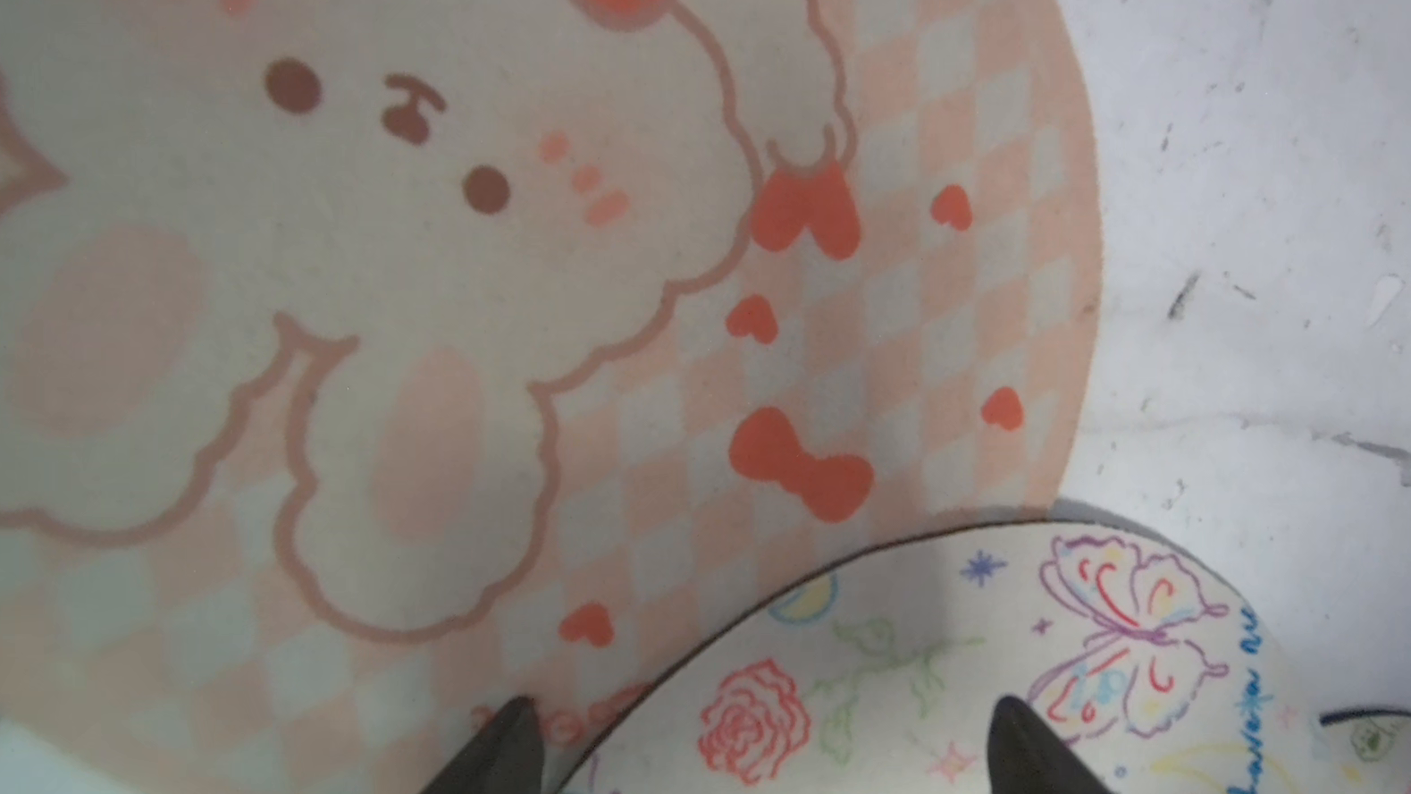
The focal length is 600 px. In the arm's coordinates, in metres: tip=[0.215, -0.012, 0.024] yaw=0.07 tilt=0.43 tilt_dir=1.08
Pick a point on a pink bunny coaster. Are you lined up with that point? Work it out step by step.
Pink bunny coaster: pixel (395, 233)
Going straight down, the gripper lands at: (769, 707)
Gap right in the picture ≈ -0.051 m
Gap up in the picture ≈ 0.072 m
Picture right, in the arm's axes = (cos(yaw), sin(yaw)) = (cos(0.07), sin(0.07)) = (0.998, 0.070)
Picture up, in the arm's axes = (-sin(yaw), cos(yaw)) = (-0.070, 0.998)
Move = gap right × picture right + gap up × picture up = -0.051 × (0.998, 0.070) + 0.072 × (-0.070, 0.998) = (-0.056, 0.068) m
New position = tip + move = (0.215, -0.012) + (-0.056, 0.068) = (0.159, 0.056) m
Distance to move = √((-0.056)² + 0.068²) = 0.088 m
Lined up (within 0.02 m)? 0.088 ≥ 0.02, so no
